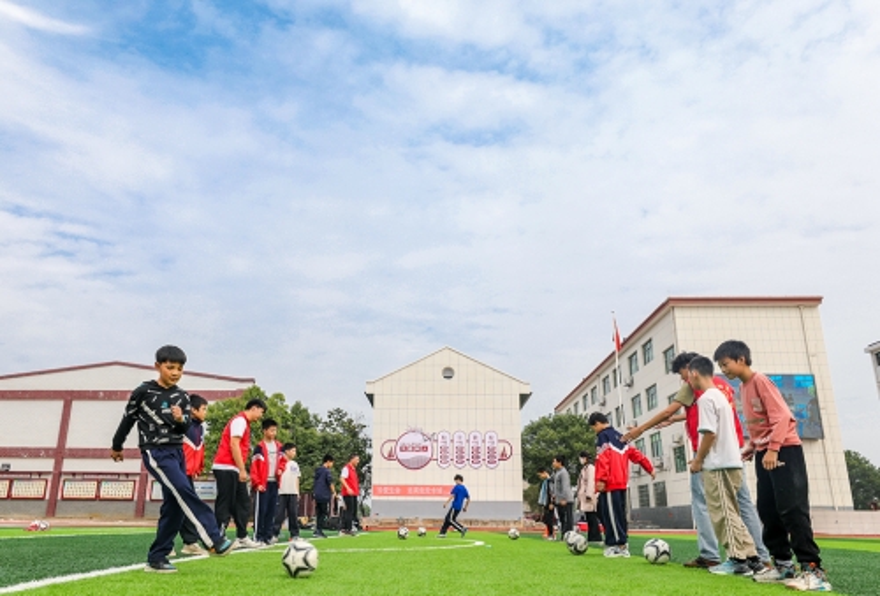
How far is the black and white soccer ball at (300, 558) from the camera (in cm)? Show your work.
Edge pixels: (299, 538), (299, 577)
Real span ≈ 29.4 cm
Apparent span = 577 - 538 = 39 px
Focal length ≈ 610 px
Distance = focal length * real span / apparent span = 610 * 29.4 / 39 = 459.8 cm
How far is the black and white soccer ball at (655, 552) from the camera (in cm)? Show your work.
Edge pixels: (642, 551), (670, 551)
Real span ≈ 30.3 cm
Apparent span = 670 - 642 = 28 px
Distance = focal length * real span / apparent span = 610 * 30.3 / 28 = 660.1 cm
